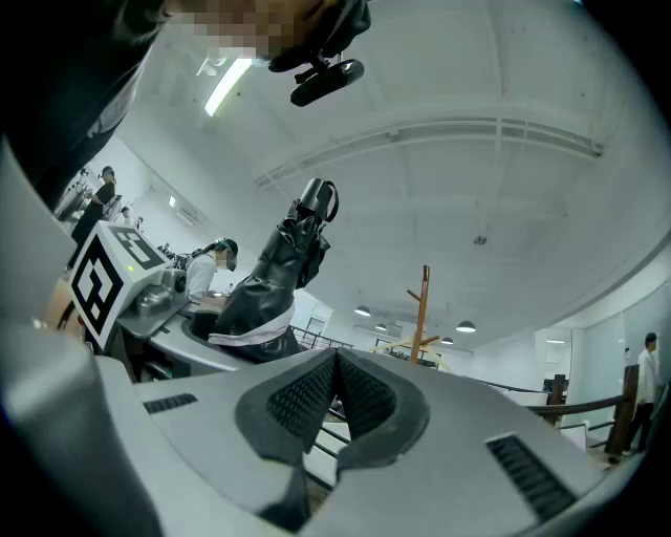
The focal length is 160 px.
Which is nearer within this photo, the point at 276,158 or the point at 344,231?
the point at 276,158

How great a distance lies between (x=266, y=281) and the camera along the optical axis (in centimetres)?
13.5

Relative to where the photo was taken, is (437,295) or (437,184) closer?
(437,184)

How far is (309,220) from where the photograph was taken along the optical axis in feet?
0.537

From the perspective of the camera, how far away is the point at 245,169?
9.064 feet

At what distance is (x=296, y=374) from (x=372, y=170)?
2.764 metres

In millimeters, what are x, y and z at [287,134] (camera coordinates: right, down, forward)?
(-756, -2045, 1973)

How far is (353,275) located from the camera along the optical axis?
528.0 centimetres

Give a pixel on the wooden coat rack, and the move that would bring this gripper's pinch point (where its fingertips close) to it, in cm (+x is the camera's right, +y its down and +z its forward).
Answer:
(424, 312), offset (43.5, 16.9, 59.6)

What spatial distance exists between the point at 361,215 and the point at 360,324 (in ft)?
16.919

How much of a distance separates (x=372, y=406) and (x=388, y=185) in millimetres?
2862

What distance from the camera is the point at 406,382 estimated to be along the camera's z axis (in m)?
0.057

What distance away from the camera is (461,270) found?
3264mm

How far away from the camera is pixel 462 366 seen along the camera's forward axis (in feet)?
16.802

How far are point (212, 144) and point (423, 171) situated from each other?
3.901m

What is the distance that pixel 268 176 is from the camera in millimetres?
2820

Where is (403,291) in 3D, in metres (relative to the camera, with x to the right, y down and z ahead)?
(2.243, 0.820, 5.071)
